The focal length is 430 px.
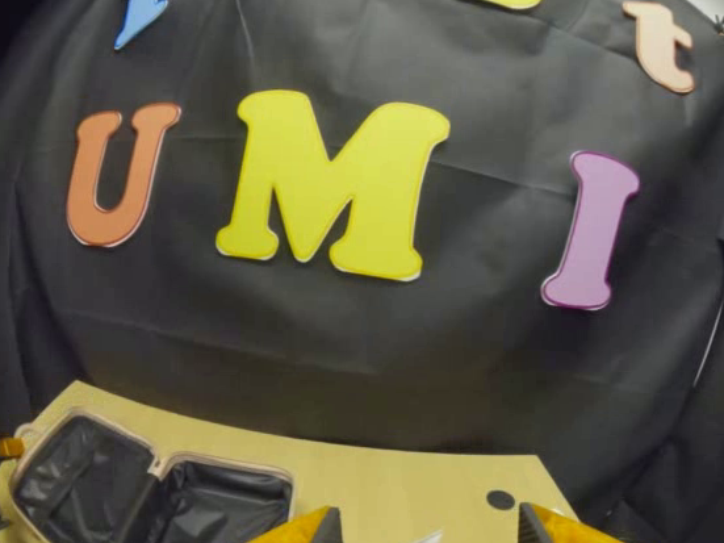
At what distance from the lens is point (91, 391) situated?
0.806 m

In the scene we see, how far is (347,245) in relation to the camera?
0.731 m

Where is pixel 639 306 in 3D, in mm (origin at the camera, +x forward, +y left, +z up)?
(772, -576, -58)

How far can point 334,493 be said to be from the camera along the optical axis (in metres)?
0.628

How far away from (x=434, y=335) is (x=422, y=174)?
31.8cm

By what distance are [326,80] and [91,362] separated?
79.2 centimetres

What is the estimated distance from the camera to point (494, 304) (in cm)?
72.9

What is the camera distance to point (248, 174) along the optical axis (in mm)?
721

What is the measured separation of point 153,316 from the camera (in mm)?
780

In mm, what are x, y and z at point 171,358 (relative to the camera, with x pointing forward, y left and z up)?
(786, 384, -173)

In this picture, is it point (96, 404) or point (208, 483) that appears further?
point (96, 404)

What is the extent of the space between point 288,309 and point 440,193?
34.1cm

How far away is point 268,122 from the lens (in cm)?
71.1

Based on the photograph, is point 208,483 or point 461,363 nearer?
point 208,483

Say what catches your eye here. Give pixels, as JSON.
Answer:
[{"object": "suitcase", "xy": [147, 500]}]

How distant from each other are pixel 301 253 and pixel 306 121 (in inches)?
10.27

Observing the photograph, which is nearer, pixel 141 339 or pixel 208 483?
pixel 208 483

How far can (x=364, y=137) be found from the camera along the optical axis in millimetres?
707
